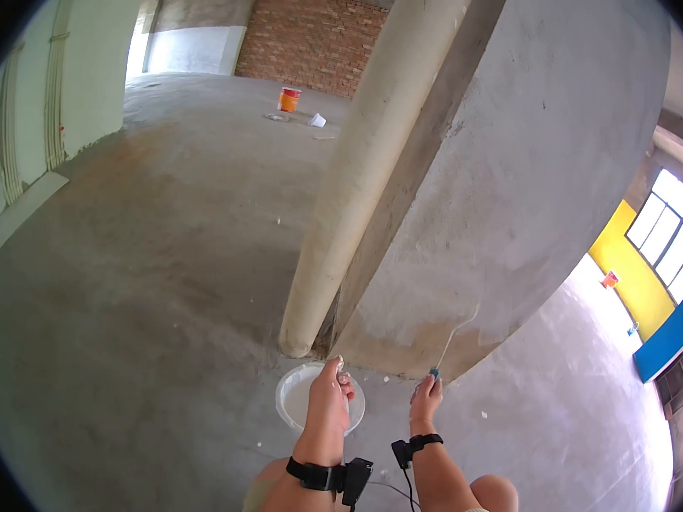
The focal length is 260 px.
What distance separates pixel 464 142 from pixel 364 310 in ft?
1.490

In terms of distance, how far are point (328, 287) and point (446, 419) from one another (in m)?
0.691

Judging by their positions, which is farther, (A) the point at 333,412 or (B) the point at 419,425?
(B) the point at 419,425

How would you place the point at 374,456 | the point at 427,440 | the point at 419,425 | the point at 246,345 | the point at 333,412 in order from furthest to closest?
the point at 246,345
the point at 374,456
the point at 419,425
the point at 427,440
the point at 333,412

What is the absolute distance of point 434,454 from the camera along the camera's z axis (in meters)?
0.374

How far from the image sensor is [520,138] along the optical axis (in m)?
0.345

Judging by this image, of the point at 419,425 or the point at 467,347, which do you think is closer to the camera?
the point at 419,425

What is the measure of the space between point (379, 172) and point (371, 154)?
3.6 centimetres

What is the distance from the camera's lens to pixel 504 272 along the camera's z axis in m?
0.523

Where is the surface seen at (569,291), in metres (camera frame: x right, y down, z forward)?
(2.374, 0.356, 1.954)

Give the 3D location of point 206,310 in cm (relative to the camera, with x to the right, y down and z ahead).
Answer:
(-47.1, 18.5, 81.3)

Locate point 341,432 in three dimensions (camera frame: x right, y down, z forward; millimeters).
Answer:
(-2, 234, 293)

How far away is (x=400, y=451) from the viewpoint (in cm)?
43.3

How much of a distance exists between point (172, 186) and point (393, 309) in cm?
136.1

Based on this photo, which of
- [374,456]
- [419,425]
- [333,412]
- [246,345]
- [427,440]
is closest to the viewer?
[333,412]

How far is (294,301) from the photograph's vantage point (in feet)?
2.083

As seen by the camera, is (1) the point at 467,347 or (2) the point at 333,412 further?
(1) the point at 467,347

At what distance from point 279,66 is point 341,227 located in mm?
6997

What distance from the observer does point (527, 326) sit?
129.7 centimetres

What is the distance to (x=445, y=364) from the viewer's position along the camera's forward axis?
0.765 m

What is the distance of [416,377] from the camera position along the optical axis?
2.716 feet

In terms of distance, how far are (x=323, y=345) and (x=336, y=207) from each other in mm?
557

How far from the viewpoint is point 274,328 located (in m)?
0.849
